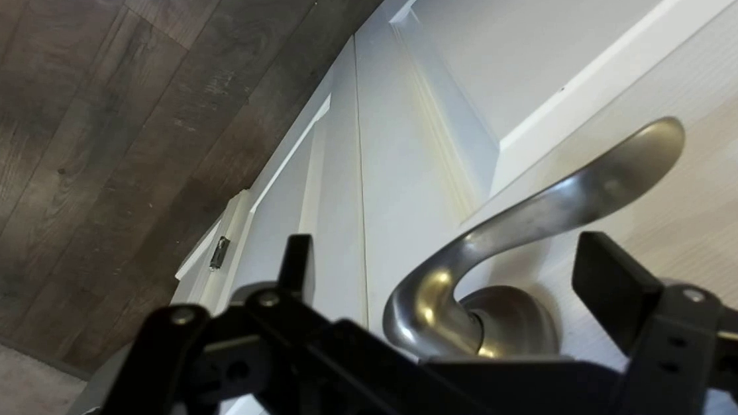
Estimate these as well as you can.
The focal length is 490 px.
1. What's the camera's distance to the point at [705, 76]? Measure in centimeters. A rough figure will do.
21 cm.
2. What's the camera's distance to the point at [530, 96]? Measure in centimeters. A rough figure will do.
31 cm.
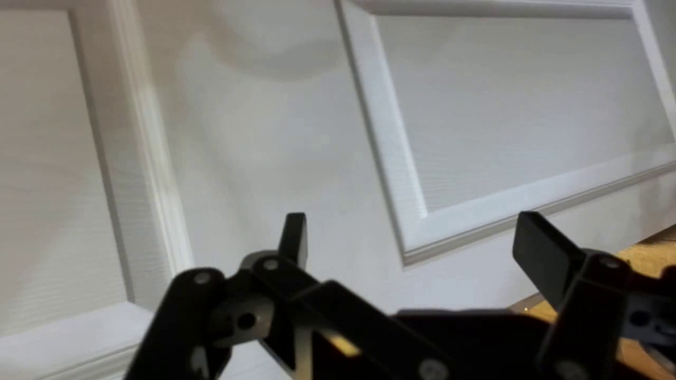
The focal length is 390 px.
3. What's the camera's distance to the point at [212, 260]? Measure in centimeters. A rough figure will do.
29 cm.
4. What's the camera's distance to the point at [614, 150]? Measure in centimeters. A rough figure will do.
56 cm.
